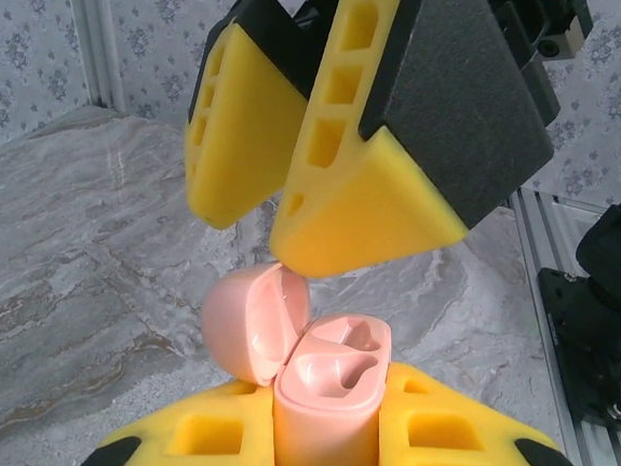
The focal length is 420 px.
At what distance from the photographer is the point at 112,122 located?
68.6 centimetres

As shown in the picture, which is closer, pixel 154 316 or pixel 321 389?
pixel 321 389

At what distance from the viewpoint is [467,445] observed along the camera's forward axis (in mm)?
66

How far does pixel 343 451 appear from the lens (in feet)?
0.22

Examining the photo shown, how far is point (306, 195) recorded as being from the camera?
78 millimetres

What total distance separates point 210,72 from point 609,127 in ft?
2.27

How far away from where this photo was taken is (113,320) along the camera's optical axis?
38.0 cm

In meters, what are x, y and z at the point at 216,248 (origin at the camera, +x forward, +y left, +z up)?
(0.477, 0.105, -0.017)

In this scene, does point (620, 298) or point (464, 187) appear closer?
point (464, 187)

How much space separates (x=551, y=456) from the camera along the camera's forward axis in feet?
0.19

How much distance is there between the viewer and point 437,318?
0.44 m

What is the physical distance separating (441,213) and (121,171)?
0.58 m

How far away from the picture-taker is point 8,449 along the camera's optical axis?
285 mm

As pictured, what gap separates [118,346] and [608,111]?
2.312 ft

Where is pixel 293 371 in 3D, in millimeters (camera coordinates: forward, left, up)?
(74, 3, -24)

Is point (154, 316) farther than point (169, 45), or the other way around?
point (169, 45)

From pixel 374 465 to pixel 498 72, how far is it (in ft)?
0.23

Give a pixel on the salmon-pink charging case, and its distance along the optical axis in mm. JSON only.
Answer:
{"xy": [331, 391], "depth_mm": 75}
